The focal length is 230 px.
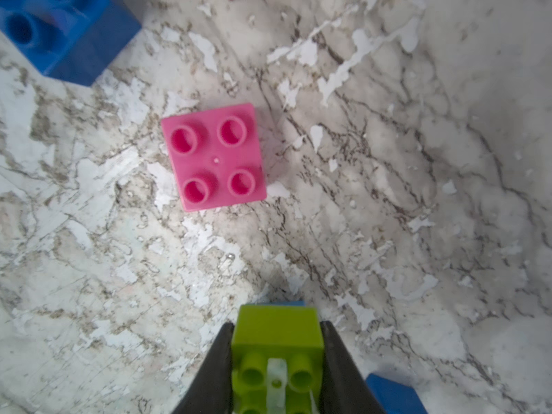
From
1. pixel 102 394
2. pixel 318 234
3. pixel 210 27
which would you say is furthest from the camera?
pixel 102 394

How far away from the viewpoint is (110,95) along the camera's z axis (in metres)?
0.09

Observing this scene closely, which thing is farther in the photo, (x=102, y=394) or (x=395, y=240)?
(x=102, y=394)

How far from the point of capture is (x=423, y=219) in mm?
111

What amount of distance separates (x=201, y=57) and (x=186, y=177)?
4.4 centimetres

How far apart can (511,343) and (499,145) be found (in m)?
0.11

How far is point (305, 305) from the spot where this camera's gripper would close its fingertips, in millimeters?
31

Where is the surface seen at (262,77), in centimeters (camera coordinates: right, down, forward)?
(-0.6, -4.7, 9.1)

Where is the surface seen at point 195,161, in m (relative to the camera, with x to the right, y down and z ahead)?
(-0.028, -0.015, 0.080)

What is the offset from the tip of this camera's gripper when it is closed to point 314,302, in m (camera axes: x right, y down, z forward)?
(0.021, -0.004, 0.026)

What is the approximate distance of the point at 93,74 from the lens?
85mm

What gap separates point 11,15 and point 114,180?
0.05 meters

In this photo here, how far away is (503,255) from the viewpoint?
0.12m

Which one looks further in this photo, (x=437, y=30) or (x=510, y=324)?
(x=510, y=324)

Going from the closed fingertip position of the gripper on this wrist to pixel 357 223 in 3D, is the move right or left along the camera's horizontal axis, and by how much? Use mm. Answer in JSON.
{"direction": "right", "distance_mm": 40}

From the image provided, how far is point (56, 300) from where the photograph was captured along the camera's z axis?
0.377 feet

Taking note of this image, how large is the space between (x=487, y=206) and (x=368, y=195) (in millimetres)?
57

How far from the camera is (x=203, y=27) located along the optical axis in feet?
0.28

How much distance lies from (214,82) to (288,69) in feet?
0.10

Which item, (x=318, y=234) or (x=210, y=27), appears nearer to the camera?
(x=210, y=27)

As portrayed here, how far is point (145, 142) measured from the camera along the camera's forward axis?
3.77 inches

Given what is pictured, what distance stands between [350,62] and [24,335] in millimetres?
202

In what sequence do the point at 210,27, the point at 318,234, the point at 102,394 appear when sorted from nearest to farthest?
the point at 210,27 < the point at 318,234 < the point at 102,394

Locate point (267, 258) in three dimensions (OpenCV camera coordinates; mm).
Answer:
(-4, 23, 113)

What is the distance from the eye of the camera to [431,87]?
0.311 ft

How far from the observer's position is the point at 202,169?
0.265 ft

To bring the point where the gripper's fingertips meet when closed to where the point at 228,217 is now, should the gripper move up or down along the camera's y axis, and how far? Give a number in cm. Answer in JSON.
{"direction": "up", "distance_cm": 4.6}
